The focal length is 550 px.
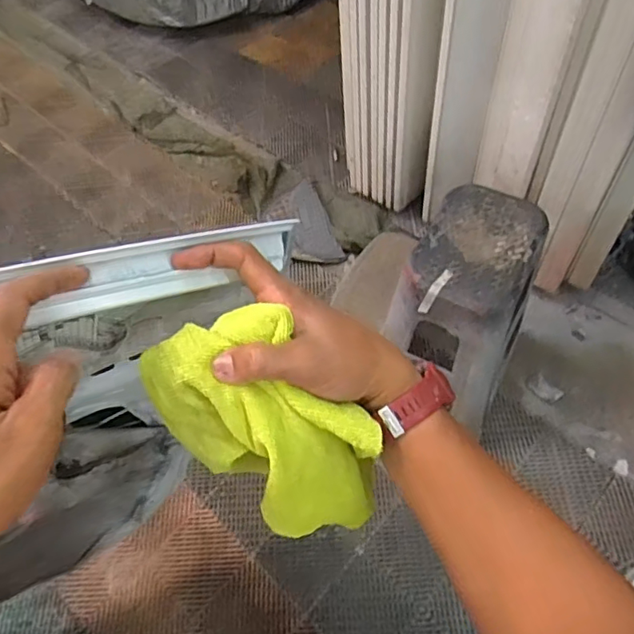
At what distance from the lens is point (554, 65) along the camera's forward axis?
1.221 m

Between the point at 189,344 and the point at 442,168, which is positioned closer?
the point at 189,344

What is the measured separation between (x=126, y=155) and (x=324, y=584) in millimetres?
1836

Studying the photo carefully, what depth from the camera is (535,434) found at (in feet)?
5.069

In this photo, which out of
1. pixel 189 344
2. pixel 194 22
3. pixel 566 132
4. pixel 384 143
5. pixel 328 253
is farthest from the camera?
pixel 194 22

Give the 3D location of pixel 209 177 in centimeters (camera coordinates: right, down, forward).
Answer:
(-42.8, -55.7, 220.4)

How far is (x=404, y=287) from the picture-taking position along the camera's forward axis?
117.0 cm

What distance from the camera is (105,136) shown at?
237.8cm

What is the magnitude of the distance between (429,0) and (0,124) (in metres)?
2.061

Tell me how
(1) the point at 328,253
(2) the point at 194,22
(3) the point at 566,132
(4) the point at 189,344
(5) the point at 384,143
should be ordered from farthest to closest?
(2) the point at 194,22, (1) the point at 328,253, (5) the point at 384,143, (3) the point at 566,132, (4) the point at 189,344

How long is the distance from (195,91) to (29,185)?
0.828 meters

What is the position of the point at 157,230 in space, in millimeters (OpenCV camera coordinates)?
(-592, -320, 2044)

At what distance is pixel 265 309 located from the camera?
35.7 centimetres

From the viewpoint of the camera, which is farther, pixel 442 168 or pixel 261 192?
pixel 261 192

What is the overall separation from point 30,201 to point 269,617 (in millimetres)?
1834

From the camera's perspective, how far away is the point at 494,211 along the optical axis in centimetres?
122.7

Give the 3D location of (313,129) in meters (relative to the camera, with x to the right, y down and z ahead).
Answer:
(-0.016, -0.761, 2.235)

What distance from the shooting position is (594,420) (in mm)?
1632

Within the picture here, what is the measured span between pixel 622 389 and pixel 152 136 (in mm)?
2032

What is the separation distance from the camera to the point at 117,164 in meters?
2.303

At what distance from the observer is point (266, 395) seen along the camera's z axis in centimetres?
35.5

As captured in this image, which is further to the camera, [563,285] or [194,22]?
[194,22]

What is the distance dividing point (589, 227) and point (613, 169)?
0.205 m
